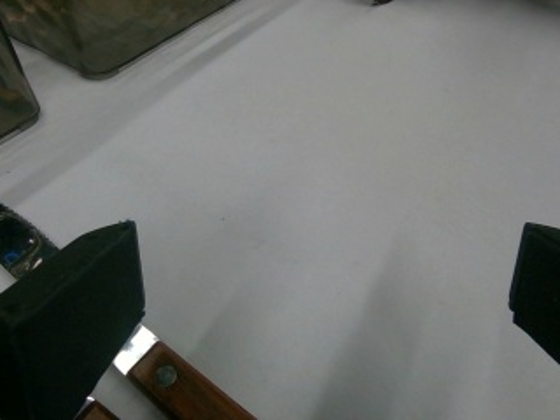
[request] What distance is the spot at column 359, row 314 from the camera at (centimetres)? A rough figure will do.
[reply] Maybe 13 centimetres.
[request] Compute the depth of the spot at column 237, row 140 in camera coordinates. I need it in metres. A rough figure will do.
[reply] Around 0.18 metres.
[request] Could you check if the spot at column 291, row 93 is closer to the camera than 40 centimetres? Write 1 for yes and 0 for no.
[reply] 1
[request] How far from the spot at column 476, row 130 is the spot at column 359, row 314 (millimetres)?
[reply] 138 millimetres
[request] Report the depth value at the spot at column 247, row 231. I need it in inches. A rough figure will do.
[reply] About 6 inches.
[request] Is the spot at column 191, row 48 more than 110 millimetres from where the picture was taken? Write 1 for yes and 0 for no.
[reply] 1
